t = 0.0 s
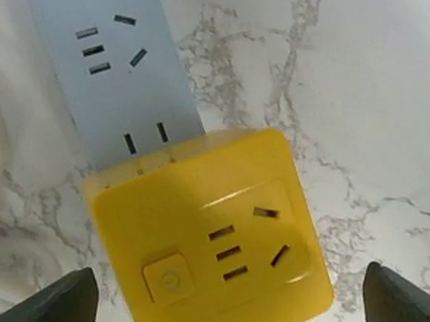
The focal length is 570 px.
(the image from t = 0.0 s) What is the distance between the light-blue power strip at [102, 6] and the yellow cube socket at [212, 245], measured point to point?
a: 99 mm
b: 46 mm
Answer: a
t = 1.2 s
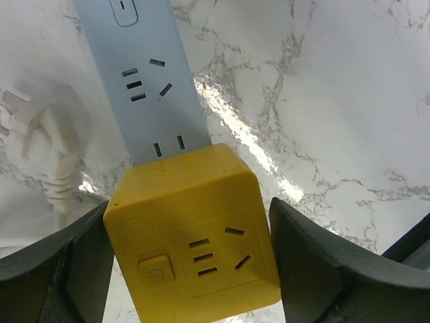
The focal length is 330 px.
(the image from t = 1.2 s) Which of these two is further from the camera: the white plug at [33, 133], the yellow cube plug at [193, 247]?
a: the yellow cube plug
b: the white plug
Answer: b
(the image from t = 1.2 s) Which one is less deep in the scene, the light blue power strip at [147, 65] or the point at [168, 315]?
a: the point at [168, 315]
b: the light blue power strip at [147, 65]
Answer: a
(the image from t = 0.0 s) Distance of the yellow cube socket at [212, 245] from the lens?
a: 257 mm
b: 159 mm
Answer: b
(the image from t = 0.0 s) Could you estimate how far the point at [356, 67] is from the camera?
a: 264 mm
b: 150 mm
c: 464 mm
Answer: a
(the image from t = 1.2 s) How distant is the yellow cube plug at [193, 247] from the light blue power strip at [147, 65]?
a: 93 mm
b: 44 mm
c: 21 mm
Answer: a
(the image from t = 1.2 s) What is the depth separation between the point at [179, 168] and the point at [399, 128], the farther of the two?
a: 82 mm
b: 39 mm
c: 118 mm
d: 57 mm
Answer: a
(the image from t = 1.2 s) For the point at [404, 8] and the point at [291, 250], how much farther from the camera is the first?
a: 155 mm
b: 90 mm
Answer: b
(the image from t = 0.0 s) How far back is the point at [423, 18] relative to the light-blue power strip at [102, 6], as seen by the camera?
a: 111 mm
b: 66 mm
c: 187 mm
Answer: b
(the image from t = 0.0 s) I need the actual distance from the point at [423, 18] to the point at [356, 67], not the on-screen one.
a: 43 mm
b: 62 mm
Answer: a
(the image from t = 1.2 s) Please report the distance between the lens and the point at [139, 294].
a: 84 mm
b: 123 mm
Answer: b
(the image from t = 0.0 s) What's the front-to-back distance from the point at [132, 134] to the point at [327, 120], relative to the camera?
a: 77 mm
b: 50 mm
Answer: b
